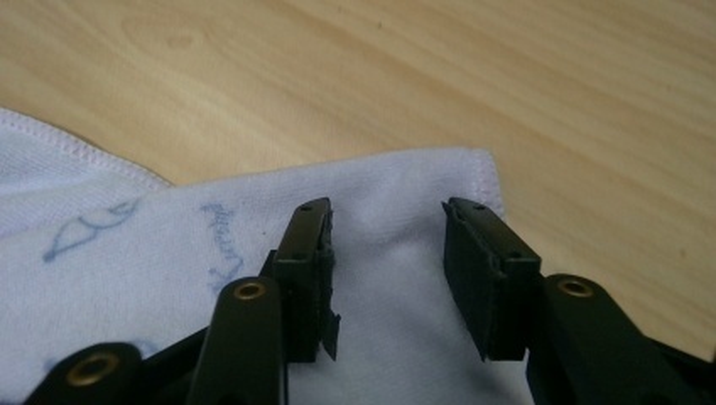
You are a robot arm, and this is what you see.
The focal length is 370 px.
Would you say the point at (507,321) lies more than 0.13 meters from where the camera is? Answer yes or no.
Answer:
No.
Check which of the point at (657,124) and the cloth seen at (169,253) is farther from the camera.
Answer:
The point at (657,124).
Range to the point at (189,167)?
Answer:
0.122 meters.
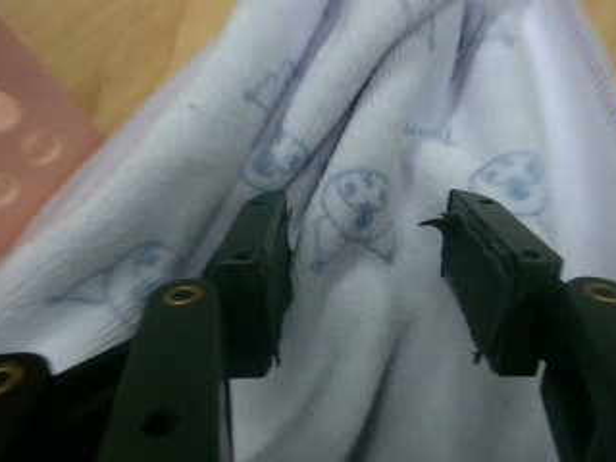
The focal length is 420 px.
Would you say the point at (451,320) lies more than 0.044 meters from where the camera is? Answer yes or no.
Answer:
Yes.
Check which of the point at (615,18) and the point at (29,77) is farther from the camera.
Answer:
The point at (615,18).
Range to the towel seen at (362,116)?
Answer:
0.106 meters.
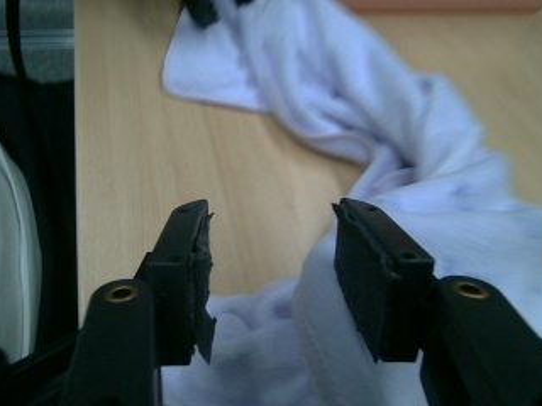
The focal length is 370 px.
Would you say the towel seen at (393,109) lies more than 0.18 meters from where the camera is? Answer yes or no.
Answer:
Yes.
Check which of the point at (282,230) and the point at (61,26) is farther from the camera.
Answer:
The point at (61,26).
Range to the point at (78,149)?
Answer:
0.218 meters.
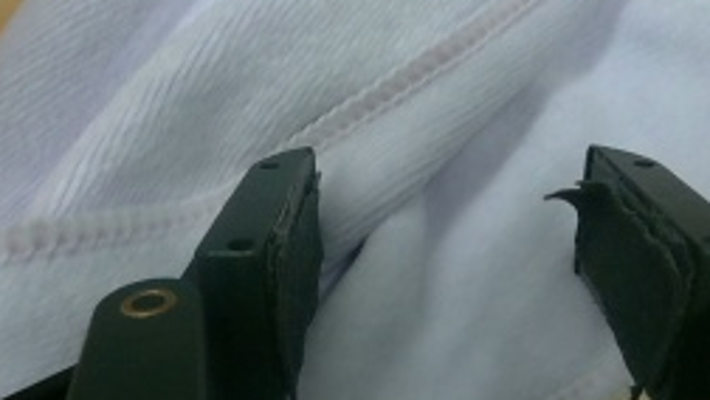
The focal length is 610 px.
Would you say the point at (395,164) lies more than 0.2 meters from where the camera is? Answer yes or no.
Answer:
No.
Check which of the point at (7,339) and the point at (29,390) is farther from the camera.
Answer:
The point at (7,339).
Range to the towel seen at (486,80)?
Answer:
0.106 meters.
